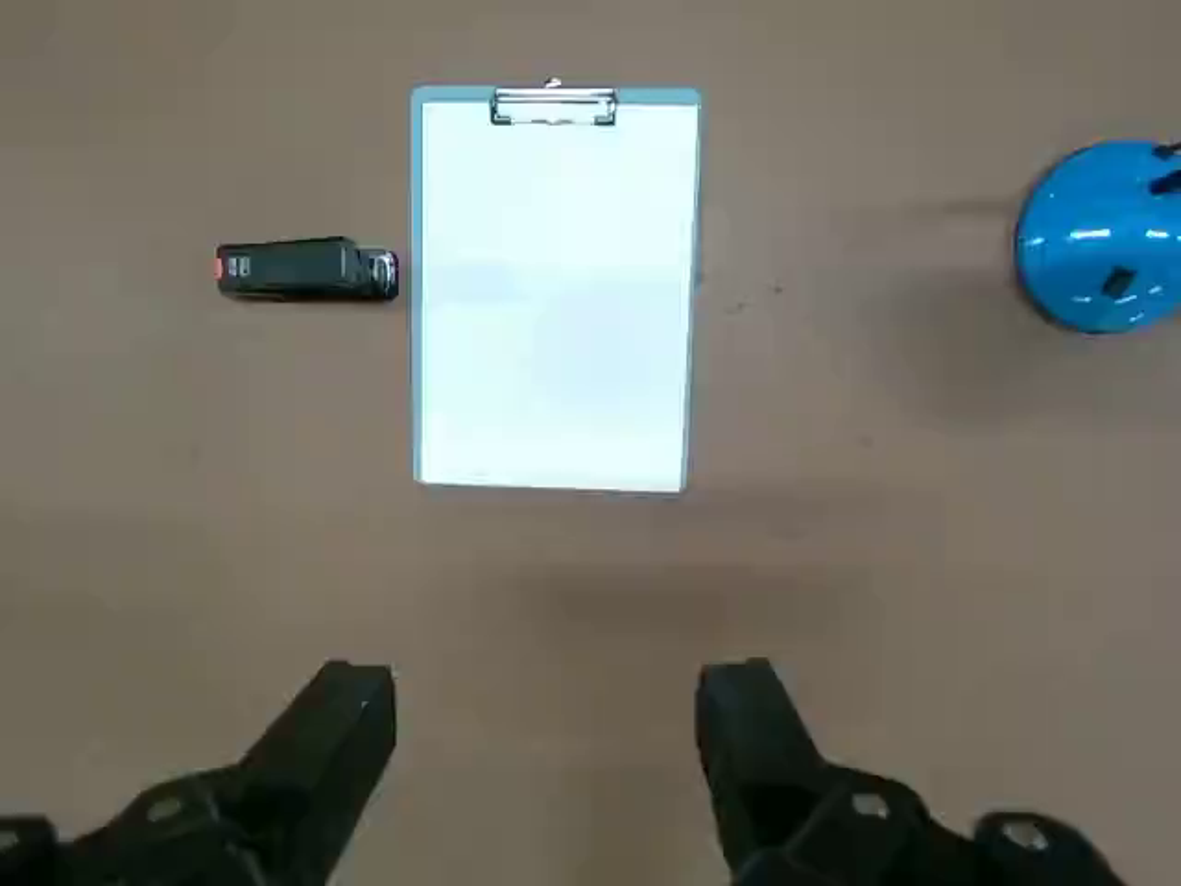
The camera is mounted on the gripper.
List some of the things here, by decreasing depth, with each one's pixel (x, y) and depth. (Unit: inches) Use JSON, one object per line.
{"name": "clipboard with white paper", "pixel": [554, 227], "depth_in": 21.7}
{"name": "blue helmet", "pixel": [1098, 242], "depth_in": 20.0}

